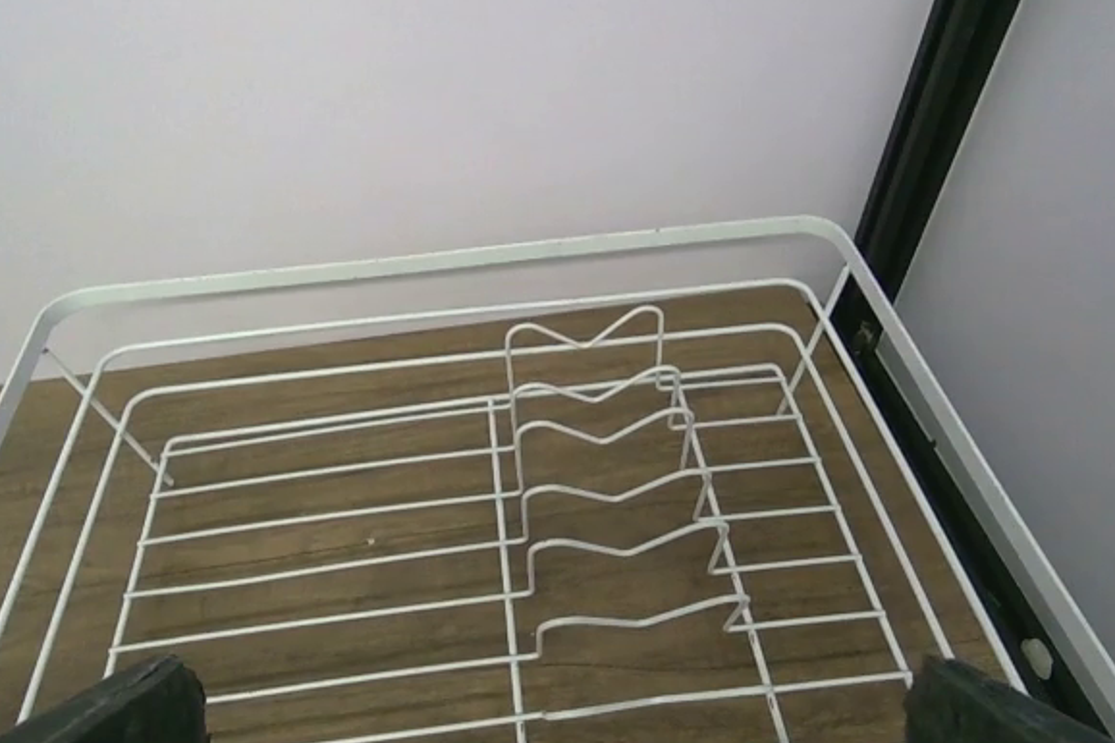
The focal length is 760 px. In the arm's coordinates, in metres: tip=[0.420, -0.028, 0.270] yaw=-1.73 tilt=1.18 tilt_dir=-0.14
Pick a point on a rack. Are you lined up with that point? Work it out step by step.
Rack: at (517, 417)
Spot straight below the gripper: below the picture
Gap right in the picture: about -0.031 m
Gap up in the picture: about 0.281 m
Picture right, in the arm's axes = (cos(yaw), sin(yaw)) = (cos(-1.73), sin(-1.73)) = (-0.159, -0.987)
Picture up, in the arm's axes = (-sin(yaw), cos(yaw)) = (0.987, -0.159)
Move = gap right * picture right + gap up * picture up = -0.031 * (-0.159, -0.987) + 0.281 * (0.987, -0.159) = (0.282, -0.014) m
Target = tip + move = (0.420, -0.028) + (0.282, -0.014) = (0.702, -0.042) m
Length of the move = sqrt(0.282^2 + (-0.014)^2) = 0.282 m
Lined up (within 0.02 m)? 0.282 >= 0.02, so no
